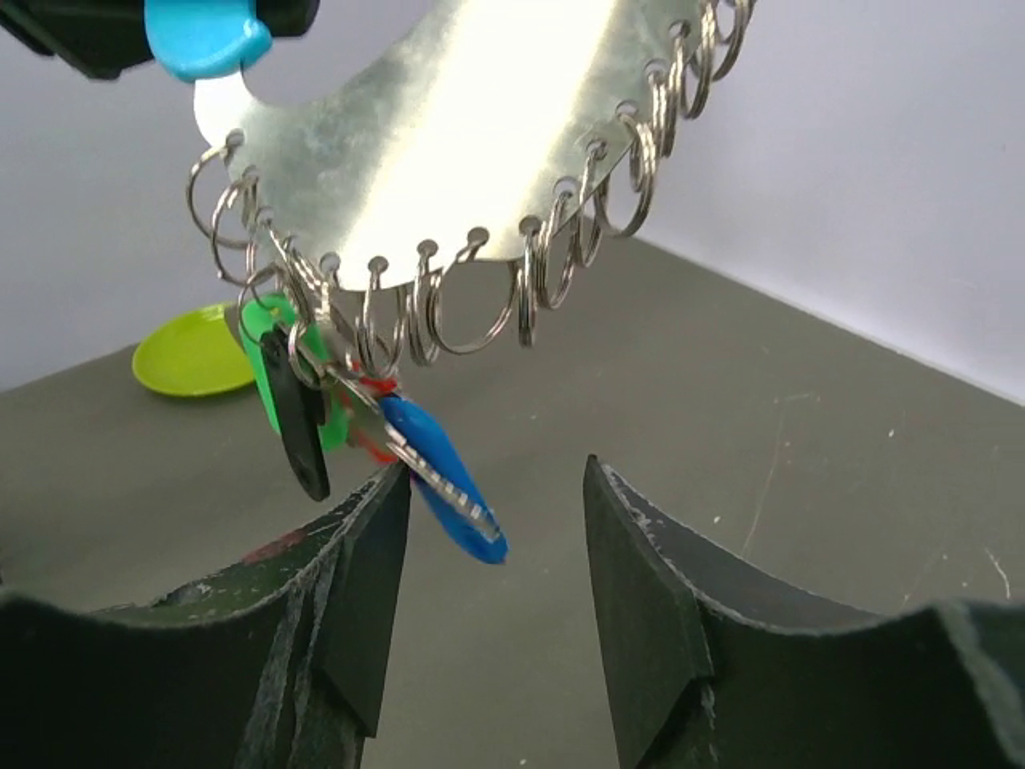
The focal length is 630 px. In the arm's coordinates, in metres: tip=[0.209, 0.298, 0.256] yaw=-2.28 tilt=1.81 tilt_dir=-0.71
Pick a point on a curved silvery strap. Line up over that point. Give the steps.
Curved silvery strap: pixel (450, 143)
Spot straight below the gripper: (496, 475)
Error right in the picture ≈ -0.007 m
Error up in the picture ≈ 0.015 m
Picture right, in the arm's axes = (cos(yaw), sin(yaw)) = (cos(-2.28), sin(-2.28)) = (-0.651, -0.759)
Picture up, in the arm's axes = (-sin(yaw), cos(yaw)) = (0.759, -0.651)
Move = error right × picture right + error up × picture up = -0.007 × (-0.651, -0.759) + 0.015 × (0.759, -0.651) = (0.016, -0.004) m
Goal = tip + move = (0.209, 0.298) + (0.016, -0.004) = (0.225, 0.294) m
Distance to move = √(0.016² + (-0.004)²) = 0.016 m
Lined up before moving (within 0.02 m)? 0.016 < 0.02, so yes
